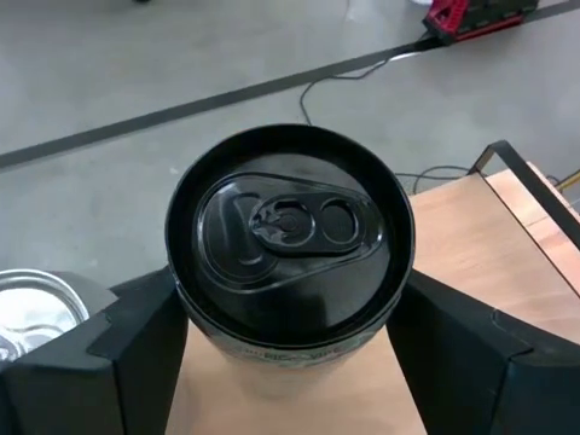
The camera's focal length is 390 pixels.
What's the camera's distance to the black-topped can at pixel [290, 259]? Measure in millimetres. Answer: 86
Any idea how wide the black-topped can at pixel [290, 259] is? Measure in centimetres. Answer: 5.6
